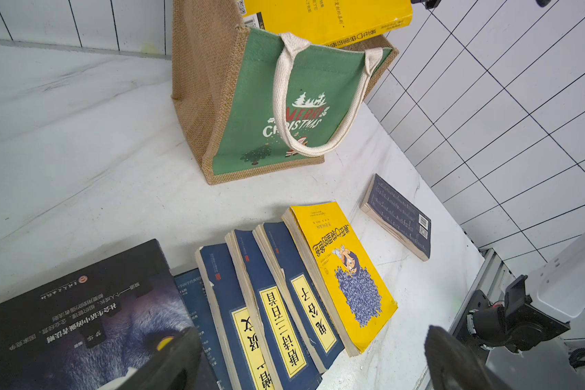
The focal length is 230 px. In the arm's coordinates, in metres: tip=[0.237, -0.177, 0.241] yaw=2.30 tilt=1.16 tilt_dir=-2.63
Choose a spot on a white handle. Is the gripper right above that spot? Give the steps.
White handle: at (281, 89)
Going straight down, the gripper lands at: (223, 367)
Offset right in the picture ~ -0.017 m, after correcting for the viewing angle (in raw pixels, the point is right of the landing spot)
Offset up in the picture ~ 0.216 m
Picture right, in the arm's axes = (cos(yaw), sin(yaw)) = (cos(2.30), sin(2.30)) = (-0.666, 0.746)
Picture up, in the arm's axes = (-sin(yaw), cos(yaw)) = (-0.746, -0.666)
Move = offset right * picture right + offset up * picture up = -0.017 * (-0.666, 0.746) + 0.216 * (-0.746, -0.666) = (-0.150, -0.157) m
New position = tip + move = (0.237, -0.177) + (-0.150, -0.157) = (0.087, -0.334) m
Length of the move = sqrt((-0.150)**2 + (-0.157)**2) = 0.217 m
Lined up (within 0.02 m)? 0.217 >= 0.02, so no
